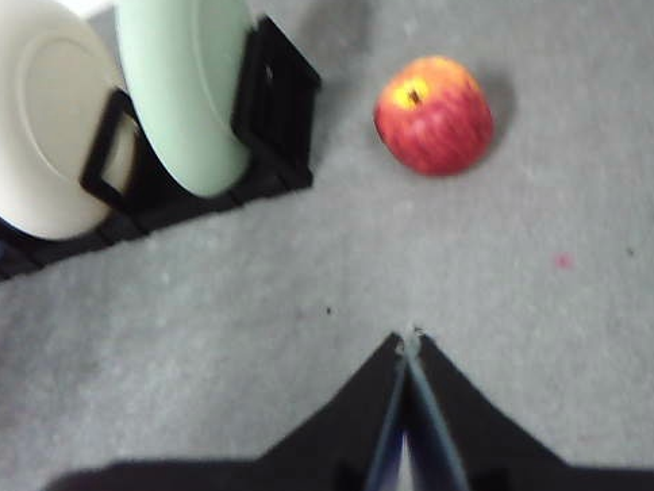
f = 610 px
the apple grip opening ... 3 inches
